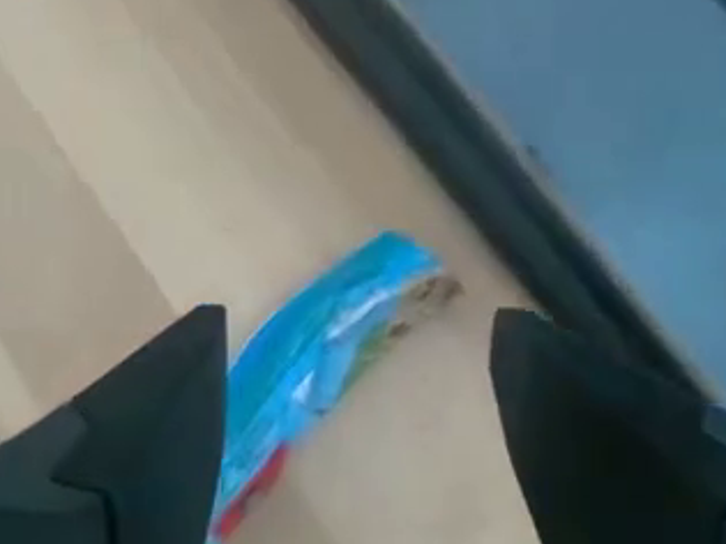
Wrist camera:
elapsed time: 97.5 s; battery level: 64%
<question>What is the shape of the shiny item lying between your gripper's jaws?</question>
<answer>Long and narrow</answer>
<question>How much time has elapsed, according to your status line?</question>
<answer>97.5 s</answer>
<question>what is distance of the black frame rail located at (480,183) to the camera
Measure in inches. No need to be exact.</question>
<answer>10</answer>
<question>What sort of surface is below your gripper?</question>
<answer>A light tan, wood-like surface</answer>
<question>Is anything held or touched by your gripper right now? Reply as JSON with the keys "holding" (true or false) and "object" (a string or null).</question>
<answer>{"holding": false, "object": null}</answer>
